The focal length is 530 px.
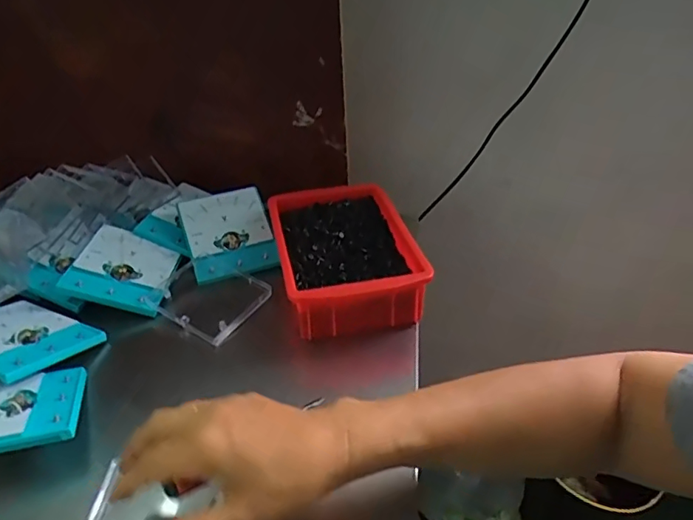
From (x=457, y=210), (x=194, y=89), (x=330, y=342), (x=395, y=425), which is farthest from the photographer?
(x=457, y=210)

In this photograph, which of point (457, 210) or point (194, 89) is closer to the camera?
point (194, 89)

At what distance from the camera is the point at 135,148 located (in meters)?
0.680

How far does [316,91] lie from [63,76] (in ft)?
1.008

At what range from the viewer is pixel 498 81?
1.732 ft

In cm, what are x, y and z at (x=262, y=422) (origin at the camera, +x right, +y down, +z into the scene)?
(-5.0, 9.7, 31.2)

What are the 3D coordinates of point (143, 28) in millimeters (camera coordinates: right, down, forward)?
(-227, -259, 589)

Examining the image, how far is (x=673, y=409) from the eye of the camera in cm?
28.4

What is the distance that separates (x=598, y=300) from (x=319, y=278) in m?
0.773

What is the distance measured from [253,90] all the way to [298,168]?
109 mm

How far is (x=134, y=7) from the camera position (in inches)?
22.68

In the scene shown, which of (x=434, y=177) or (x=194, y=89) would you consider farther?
(x=434, y=177)

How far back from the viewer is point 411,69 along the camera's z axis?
59.8 centimetres

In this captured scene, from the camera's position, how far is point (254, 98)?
0.619m

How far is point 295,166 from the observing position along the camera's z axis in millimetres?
668

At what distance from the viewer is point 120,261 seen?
1.835 ft

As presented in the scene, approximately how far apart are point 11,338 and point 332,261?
0.298 metres

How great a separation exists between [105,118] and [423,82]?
0.395 metres

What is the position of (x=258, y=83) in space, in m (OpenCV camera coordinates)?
(-0.102, -0.203, 0.606)

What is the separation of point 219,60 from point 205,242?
0.209 meters

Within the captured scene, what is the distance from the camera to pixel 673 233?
2.986 ft

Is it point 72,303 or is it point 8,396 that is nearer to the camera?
point 8,396

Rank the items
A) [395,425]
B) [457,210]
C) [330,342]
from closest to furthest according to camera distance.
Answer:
[395,425]
[330,342]
[457,210]
